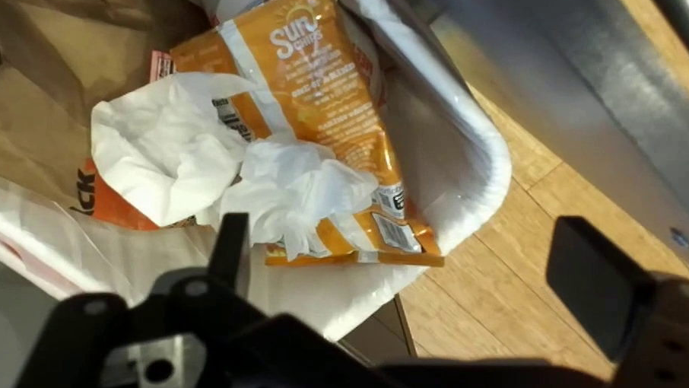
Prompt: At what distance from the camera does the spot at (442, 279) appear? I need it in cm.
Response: 127.2 cm from the camera.

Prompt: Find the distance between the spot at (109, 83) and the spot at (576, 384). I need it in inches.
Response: I get 11.7 in.

